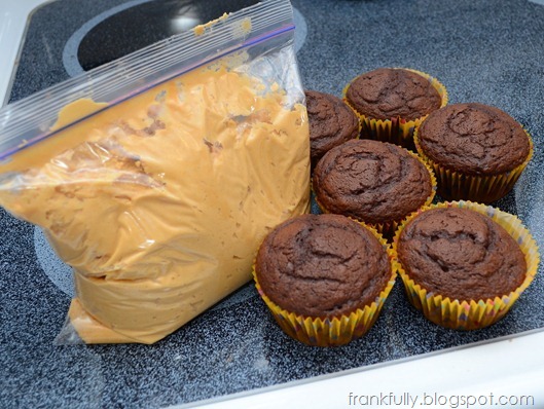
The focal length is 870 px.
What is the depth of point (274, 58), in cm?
45.5
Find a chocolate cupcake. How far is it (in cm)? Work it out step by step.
Location: (465, 263)
Edge pixels: (396, 254), (536, 271)
Apparent size = sqrt((536 - 396)^2 + (271 - 254)^2) = 141 px
Actual size: about 6.8 cm
Depth = focal length * actual size / apparent size = 870 * 6.8 / 141 = 42.0 cm
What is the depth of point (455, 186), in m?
0.48
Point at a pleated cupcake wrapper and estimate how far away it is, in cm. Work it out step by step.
Location: (471, 307)
Edge pixels: (428, 319), (524, 227)
Apparent size = sqrt((524 - 428)^2 + (319 - 227)^2) = 133 px
Actual size: about 6.4 cm
Depth = focal length * actual size / apparent size = 870 * 6.4 / 133 = 41.9 cm
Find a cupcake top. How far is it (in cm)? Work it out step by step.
Location: (322, 266)
Edge pixels: (255, 264), (390, 268)
Apparent size = sqrt((390 - 255)^2 + (268 - 264)^2) = 135 px
Actual size: about 6.4 cm
Depth = focal length * actual size / apparent size = 870 * 6.4 / 135 = 41.2 cm
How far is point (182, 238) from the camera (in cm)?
40.7
